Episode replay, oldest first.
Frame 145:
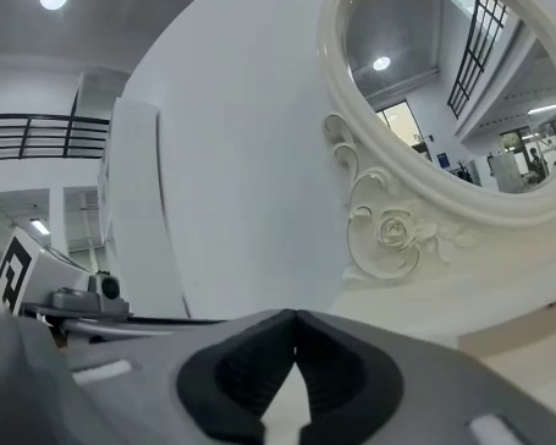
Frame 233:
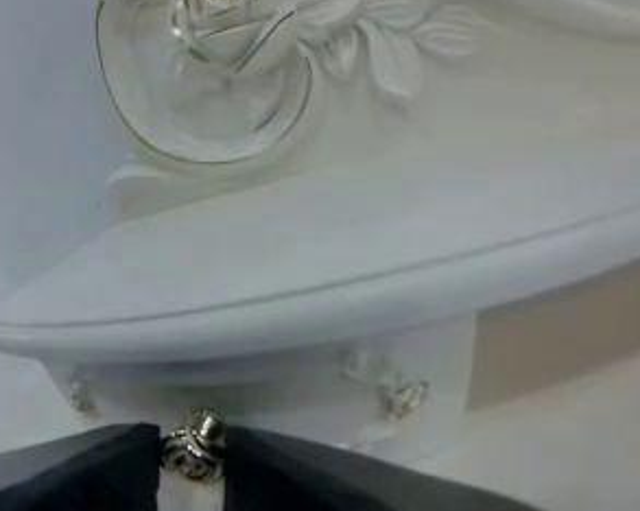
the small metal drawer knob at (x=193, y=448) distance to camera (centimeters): 9
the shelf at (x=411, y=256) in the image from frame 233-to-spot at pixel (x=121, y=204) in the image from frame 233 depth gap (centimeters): 12
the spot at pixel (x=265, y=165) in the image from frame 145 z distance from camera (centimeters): 46
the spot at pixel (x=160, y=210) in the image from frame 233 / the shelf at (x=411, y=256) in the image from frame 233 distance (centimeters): 17
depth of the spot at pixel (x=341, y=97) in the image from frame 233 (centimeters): 17
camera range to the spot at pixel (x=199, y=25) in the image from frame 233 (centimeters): 14
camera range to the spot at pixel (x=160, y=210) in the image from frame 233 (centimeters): 19
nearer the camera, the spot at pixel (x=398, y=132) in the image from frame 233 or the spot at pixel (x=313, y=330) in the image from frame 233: spot at pixel (x=313, y=330) in the image from frame 233
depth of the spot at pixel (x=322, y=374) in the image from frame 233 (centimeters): 11
